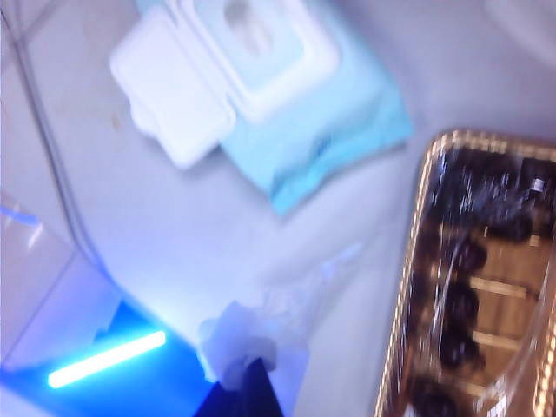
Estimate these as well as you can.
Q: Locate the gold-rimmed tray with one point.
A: (408, 286)
